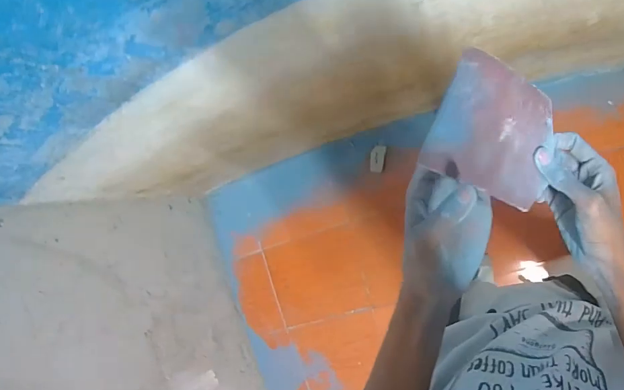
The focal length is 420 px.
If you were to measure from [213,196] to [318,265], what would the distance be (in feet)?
1.800

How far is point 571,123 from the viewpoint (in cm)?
130.9

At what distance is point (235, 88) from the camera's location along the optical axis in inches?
34.50

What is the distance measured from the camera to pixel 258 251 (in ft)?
5.669

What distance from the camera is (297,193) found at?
1.662 m

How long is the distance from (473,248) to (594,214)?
0.359 ft

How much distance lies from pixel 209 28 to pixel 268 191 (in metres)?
1.111

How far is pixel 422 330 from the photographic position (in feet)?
1.126

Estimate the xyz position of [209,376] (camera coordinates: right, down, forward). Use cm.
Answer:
(-43.1, 65.2, 144.7)

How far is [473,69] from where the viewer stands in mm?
282

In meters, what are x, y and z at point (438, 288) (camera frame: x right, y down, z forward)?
(0.104, 0.078, 0.328)

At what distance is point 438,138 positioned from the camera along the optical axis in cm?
29.5

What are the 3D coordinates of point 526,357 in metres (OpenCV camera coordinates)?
(0.207, 0.161, 0.345)

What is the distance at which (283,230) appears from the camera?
5.554ft

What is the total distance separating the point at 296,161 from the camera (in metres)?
1.649

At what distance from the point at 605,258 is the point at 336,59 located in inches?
27.88
